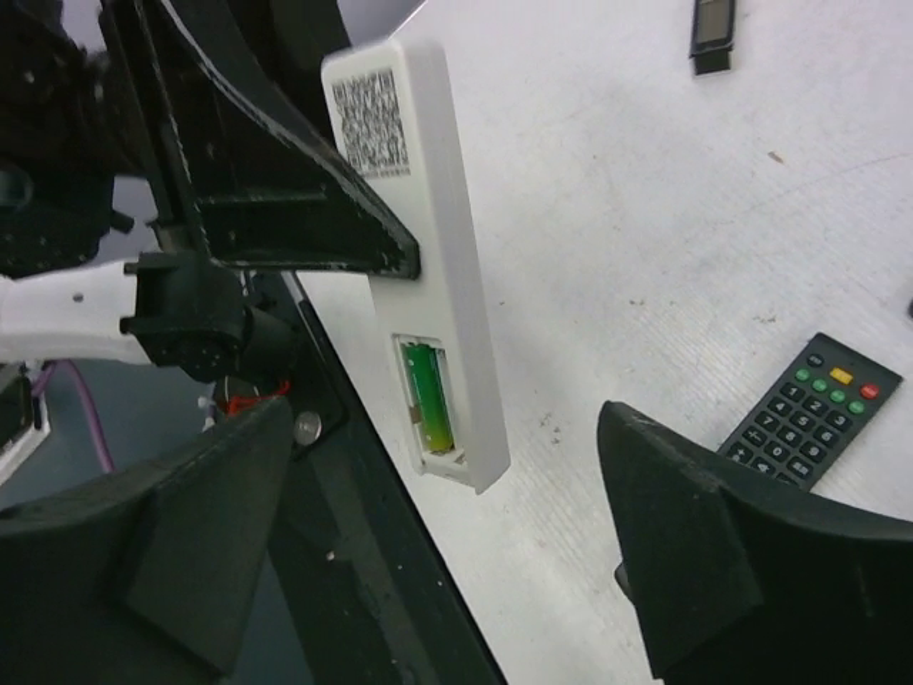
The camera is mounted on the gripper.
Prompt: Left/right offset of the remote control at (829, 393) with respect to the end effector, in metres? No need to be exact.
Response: For the remote control at (829, 393): 0.21 metres right.

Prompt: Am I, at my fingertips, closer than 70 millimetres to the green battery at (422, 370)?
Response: yes

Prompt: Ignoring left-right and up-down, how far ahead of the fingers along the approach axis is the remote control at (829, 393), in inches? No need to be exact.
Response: It's 4 inches.

